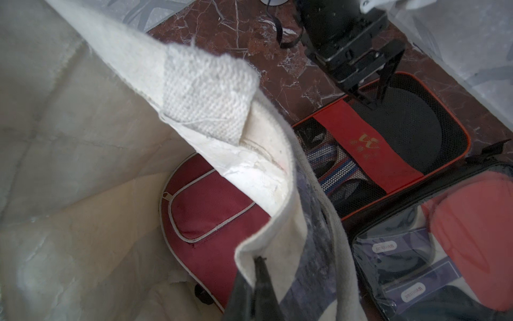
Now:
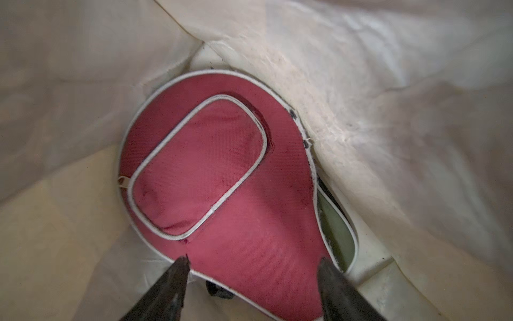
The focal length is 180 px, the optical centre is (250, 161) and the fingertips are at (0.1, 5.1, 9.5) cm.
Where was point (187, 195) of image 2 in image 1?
[204, 214]
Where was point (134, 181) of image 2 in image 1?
[175, 196]
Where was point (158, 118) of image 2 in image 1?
[200, 162]
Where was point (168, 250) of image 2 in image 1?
[181, 248]
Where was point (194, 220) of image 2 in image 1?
[203, 232]
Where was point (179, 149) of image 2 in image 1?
[207, 185]
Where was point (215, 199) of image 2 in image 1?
[220, 221]
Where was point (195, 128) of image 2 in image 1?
[219, 175]
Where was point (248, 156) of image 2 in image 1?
[246, 199]
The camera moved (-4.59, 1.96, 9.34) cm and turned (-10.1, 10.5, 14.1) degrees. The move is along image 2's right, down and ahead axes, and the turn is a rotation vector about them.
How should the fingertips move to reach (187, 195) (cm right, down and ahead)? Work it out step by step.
In image 1: (204, 214)
Lens distortion: small
Without the rotation = (204, 214) rotated by (10.1, -10.5, -14.1) degrees = (181, 197)
Parallax in x = 181 - 187 = -6 px, too small to triangulate
Estimated depth ≈ 18.1 cm
Right of the camera ≈ -6.3 cm
Down from the camera ≈ 3.1 cm
Offset = (right, down, depth) - fingertips = (-6.3, 3.1, 18.1) - (0.1, 5.1, 9.5) = (-6.4, -2.0, 8.6) cm
Between the fingers? no
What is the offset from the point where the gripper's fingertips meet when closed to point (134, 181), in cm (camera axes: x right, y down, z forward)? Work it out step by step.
In image 1: (175, 196)
Lens distortion: small, but non-square pixels can throw off triangulation
Estimated depth ≈ 18.1 cm
Right of the camera = (x - centre x) * depth / focal length = (134 - 250) * 18.1 / 180 = -11.7 cm
Down from the camera = (y - centre y) * depth / focal length = (181 - 161) * 18.1 / 180 = 2.0 cm
Offset = (right, down, depth) - fingertips = (-11.7, 2.0, 18.1) - (0.1, 5.1, 9.5) = (-11.8, -3.1, 8.6) cm
Between the fingers? no
